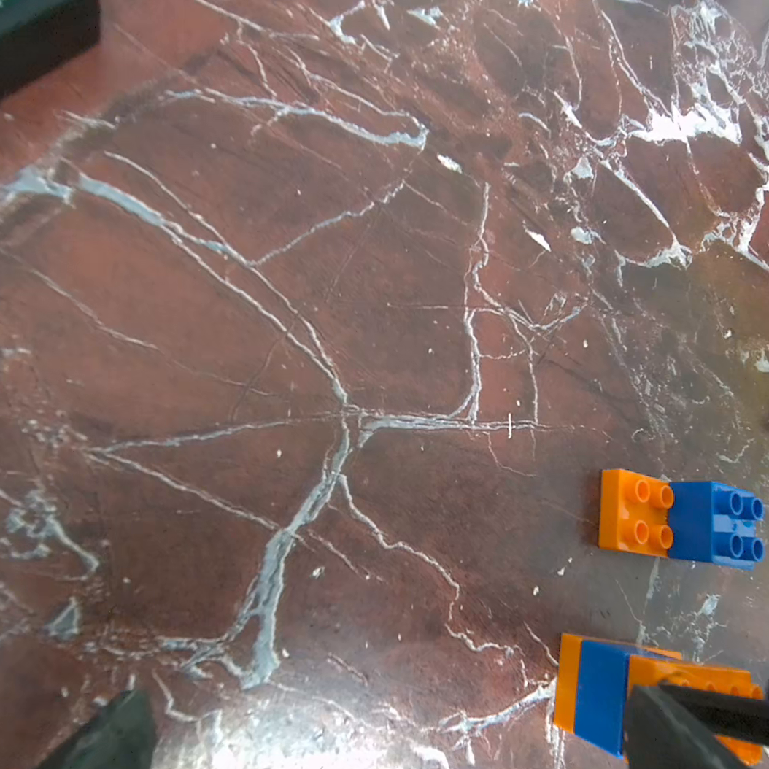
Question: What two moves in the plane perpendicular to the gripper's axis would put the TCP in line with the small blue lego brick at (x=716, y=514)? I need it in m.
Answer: It's 0.138 m right and 0.032 m down in the gripper's frame.

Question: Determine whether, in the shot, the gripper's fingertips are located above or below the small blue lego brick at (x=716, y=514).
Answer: The gripper's fingertips appear below the small blue lego brick at (x=716, y=514) in the shot.

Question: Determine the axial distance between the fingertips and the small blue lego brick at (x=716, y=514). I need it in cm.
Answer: 10.4 cm ahead.

